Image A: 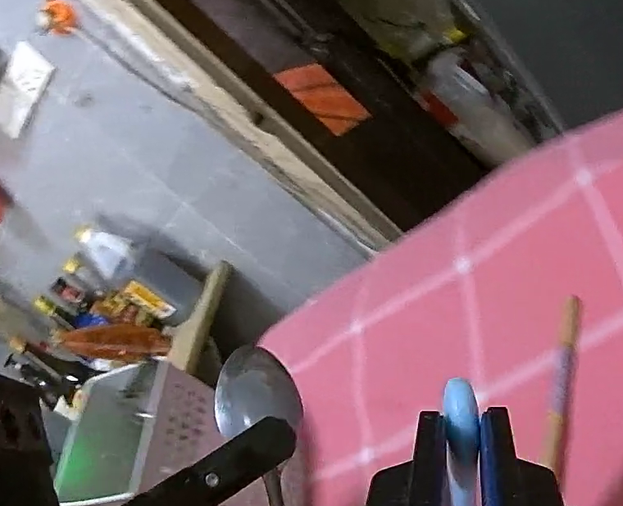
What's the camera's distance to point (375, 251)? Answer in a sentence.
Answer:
Relative to the camera, point (375, 251) sits at a depth of 83.1 cm.
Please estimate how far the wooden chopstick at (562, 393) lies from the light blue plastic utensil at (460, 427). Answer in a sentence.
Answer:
A string stretched from the wooden chopstick at (562, 393) to the light blue plastic utensil at (460, 427) would measure 12.4 cm.
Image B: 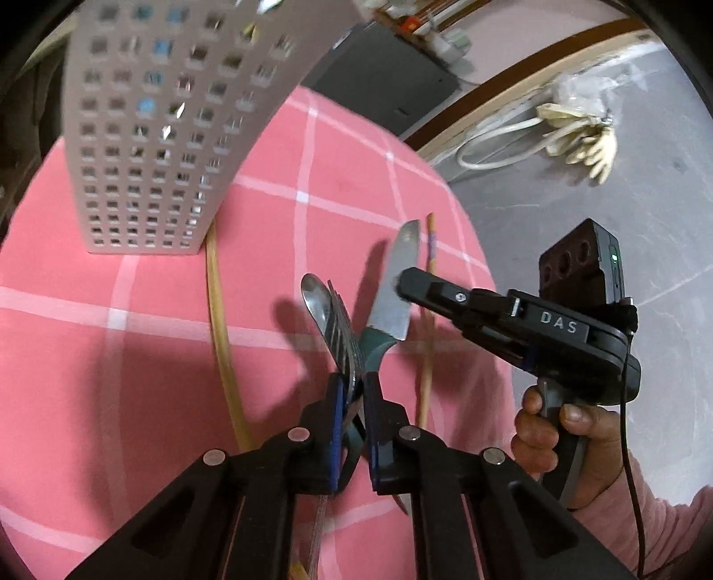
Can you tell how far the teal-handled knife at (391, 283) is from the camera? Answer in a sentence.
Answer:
The camera is separated from the teal-handled knife at (391, 283) by 16.6 cm.
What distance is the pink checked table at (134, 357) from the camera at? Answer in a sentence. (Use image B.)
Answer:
Measured from the camera, the pink checked table at (134, 357) is 9.3 cm away.
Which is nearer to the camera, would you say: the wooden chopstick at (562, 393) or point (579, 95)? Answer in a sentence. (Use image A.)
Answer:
In the depth comparison of the wooden chopstick at (562, 393) and point (579, 95), the closer one is the wooden chopstick at (562, 393).
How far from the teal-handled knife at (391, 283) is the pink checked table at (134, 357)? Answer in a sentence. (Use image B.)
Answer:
Measured point to point, the pink checked table at (134, 357) and the teal-handled knife at (391, 283) are 14.6 cm apart.
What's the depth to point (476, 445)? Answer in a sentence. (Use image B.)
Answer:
Point (476, 445) has a depth from the camera of 21.2 cm.
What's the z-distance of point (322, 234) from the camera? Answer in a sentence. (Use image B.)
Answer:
Point (322, 234) appears at a camera distance of 18.8 cm.
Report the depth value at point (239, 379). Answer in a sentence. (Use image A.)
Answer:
Seen from the camera, point (239, 379) lies at a depth of 18.3 cm.
